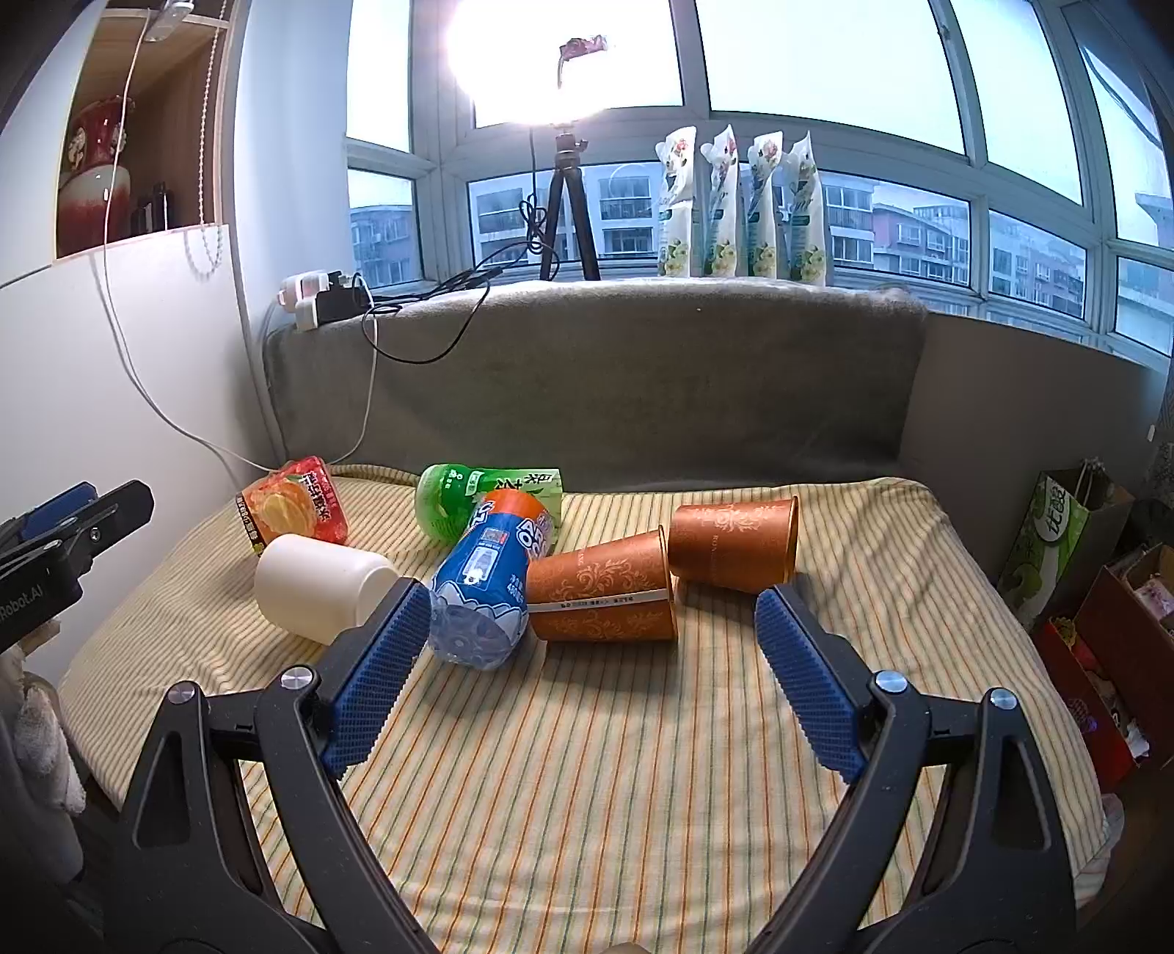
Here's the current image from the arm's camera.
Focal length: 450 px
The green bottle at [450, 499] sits 0.35 metres from the camera.
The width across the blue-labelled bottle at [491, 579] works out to 0.05 metres.
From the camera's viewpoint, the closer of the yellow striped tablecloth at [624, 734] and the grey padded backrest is the yellow striped tablecloth.
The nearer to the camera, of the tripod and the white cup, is the white cup.
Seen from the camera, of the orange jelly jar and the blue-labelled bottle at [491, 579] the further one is the orange jelly jar.
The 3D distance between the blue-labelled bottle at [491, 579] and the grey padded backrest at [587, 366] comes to 0.27 metres.
